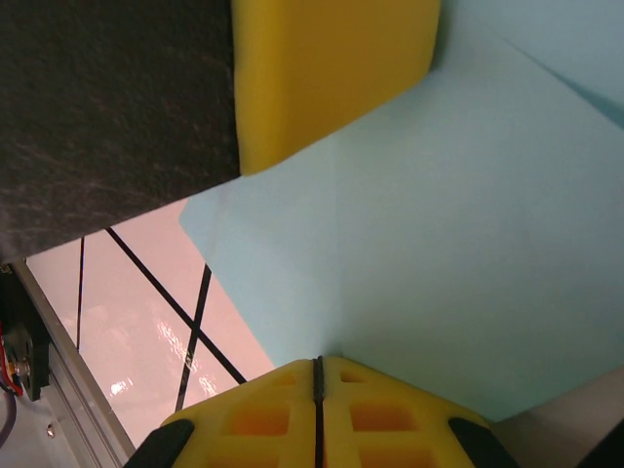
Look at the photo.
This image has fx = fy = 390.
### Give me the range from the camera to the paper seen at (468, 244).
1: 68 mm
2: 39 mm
1

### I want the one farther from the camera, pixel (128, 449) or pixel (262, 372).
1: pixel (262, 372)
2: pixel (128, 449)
2

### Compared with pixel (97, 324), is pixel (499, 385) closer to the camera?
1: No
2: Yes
2

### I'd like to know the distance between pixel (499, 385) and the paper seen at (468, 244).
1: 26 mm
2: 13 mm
1

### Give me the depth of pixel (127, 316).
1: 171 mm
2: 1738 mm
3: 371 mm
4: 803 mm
1

